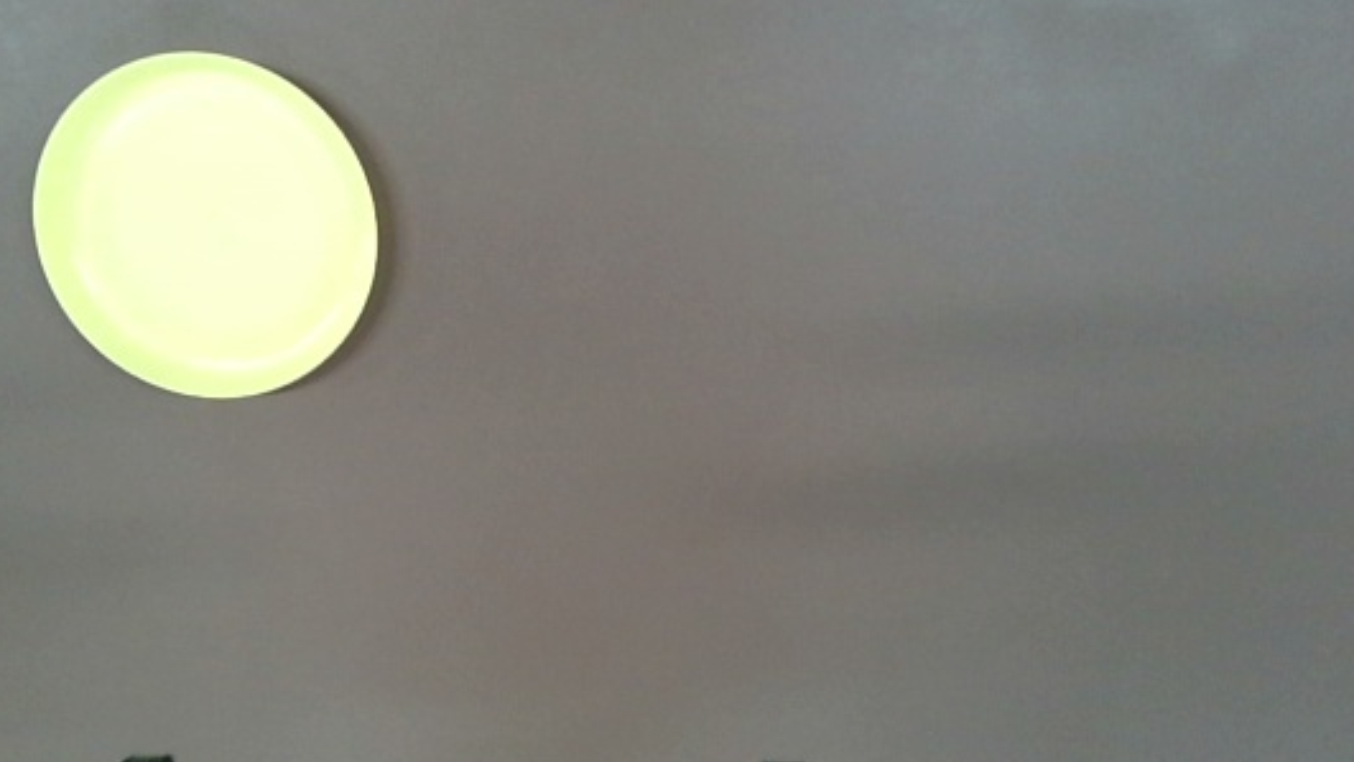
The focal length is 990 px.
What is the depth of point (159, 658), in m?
0.625
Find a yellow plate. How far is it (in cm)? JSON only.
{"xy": [207, 233], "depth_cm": 54.7}
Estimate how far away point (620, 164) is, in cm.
54.0
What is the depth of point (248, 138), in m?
0.532
